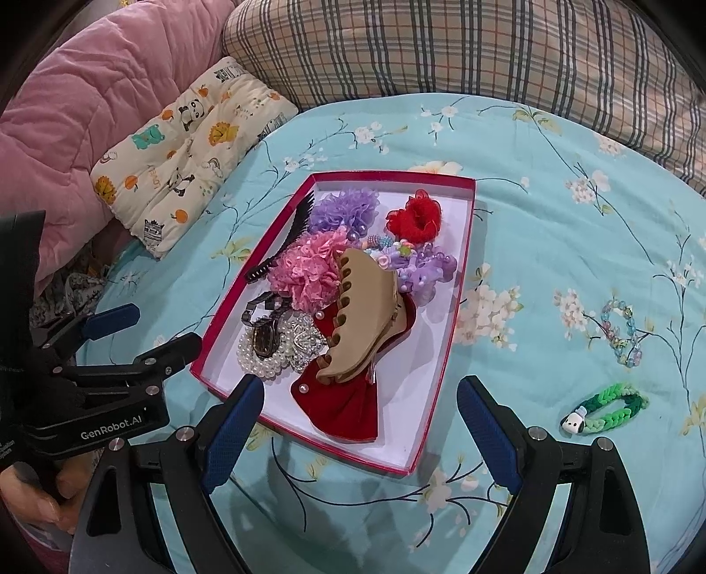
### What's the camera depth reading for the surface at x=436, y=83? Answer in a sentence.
The range from the camera to the surface at x=436, y=83 is 0.340 m.

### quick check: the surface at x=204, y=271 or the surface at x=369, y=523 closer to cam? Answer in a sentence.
Of the surface at x=204, y=271 and the surface at x=369, y=523, the one in front from the camera's view is the surface at x=369, y=523.

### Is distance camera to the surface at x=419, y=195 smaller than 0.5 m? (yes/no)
yes

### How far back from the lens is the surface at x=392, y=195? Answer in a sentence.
The surface at x=392, y=195 lies at roughly 0.305 m from the camera.

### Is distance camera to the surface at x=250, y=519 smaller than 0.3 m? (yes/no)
yes

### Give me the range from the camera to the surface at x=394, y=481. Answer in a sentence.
From the look of it, the surface at x=394, y=481 is 0.154 m from the camera.

